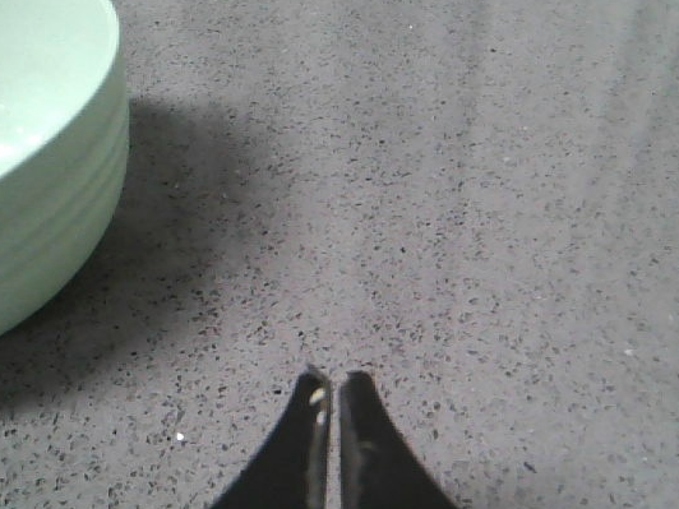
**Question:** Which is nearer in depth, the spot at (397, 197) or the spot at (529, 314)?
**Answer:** spot at (529, 314)

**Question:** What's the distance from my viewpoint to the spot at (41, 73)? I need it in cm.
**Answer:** 29.3

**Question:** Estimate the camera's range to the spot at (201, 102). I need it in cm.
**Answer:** 36.1

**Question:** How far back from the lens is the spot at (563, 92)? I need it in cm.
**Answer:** 34.9

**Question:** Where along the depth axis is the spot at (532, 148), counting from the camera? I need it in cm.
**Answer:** 31.7

